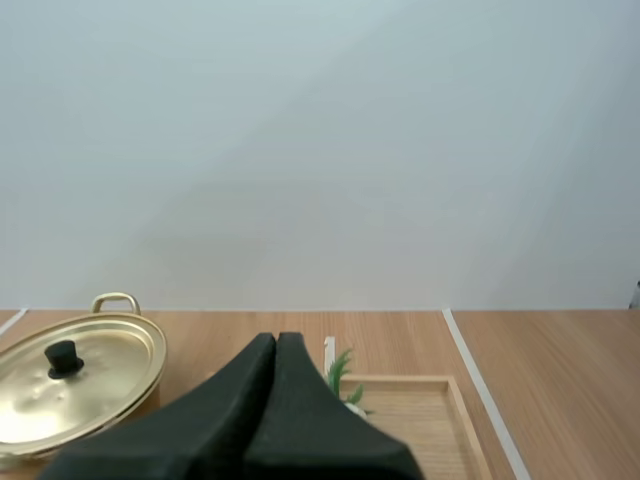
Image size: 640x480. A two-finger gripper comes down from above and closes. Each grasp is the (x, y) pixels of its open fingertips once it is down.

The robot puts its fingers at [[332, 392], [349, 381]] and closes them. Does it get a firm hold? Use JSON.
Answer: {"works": false, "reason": "too_narrow"}

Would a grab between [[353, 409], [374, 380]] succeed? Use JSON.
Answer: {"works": false, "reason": "misses"}

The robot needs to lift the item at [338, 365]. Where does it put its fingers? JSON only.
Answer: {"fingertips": [[323, 378], [354, 391]]}

